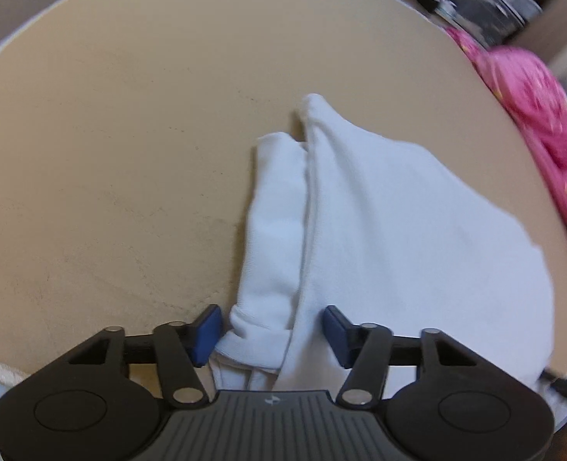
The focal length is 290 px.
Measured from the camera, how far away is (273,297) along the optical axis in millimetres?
149

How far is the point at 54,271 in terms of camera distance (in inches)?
4.98

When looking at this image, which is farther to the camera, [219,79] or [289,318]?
[219,79]

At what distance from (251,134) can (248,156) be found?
25mm

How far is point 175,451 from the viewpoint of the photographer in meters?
0.041

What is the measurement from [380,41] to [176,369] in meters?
0.628

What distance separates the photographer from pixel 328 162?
201mm

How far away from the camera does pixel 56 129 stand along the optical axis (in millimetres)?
158

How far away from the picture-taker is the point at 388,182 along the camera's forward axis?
22.1cm

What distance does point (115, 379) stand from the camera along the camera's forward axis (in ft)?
0.195

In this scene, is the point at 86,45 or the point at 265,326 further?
the point at 86,45

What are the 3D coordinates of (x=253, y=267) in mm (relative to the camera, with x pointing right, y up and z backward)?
(-16, -19, -150)

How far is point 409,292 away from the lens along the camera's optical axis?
0.195 meters

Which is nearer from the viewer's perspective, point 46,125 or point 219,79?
point 46,125

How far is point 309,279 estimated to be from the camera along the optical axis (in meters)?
0.158

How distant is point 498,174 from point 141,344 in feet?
2.001

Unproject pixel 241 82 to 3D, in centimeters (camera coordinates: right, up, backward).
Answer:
(-3.8, 14.1, -24.8)

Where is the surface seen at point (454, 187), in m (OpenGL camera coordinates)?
(0.181, 0.047, -0.268)

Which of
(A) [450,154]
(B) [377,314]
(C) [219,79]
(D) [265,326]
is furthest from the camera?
(A) [450,154]

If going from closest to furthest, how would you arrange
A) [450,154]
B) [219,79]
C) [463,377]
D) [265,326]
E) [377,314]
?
[463,377] < [265,326] < [377,314] < [219,79] < [450,154]

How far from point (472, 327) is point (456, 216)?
0.108 m

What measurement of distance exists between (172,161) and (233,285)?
3.74 inches

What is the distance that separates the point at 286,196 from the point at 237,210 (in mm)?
35
